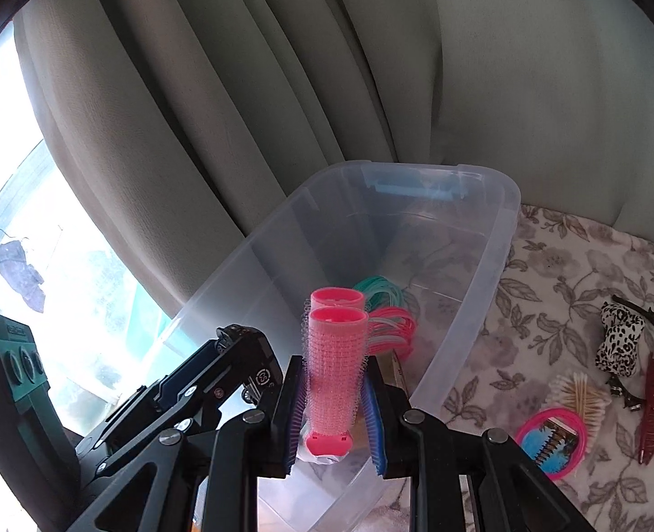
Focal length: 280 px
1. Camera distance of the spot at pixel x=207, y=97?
Roughly 18.1 cm.
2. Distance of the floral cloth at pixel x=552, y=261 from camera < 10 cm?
No.
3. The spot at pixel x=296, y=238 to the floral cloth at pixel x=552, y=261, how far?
About 32.2 cm.
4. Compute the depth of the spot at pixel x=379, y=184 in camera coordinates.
Estimated at 26.7 cm.
